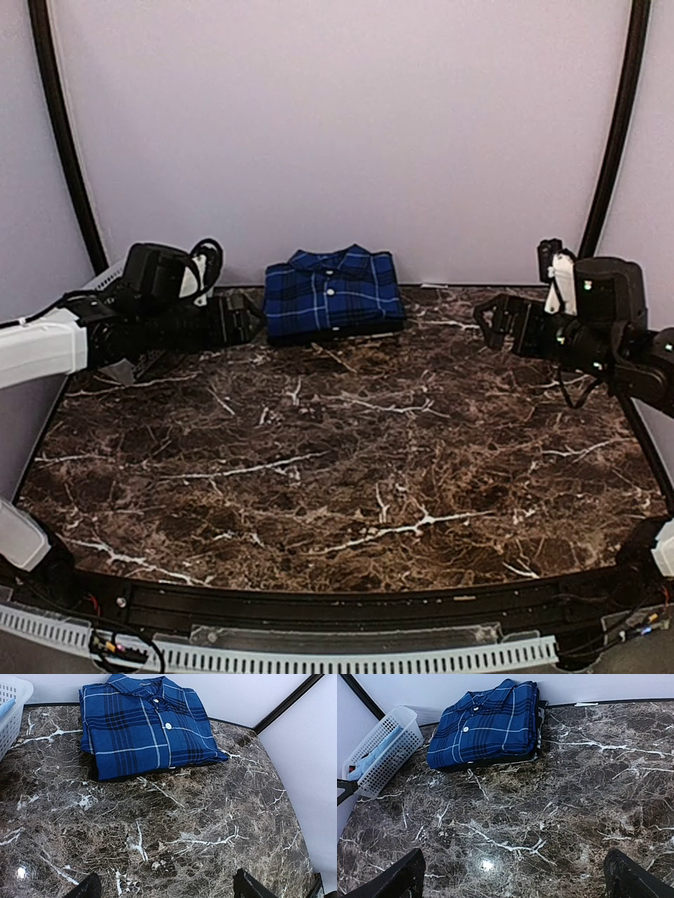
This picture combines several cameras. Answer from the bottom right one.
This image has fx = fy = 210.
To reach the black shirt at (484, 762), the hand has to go left.
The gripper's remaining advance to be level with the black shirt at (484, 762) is 34 centimetres.
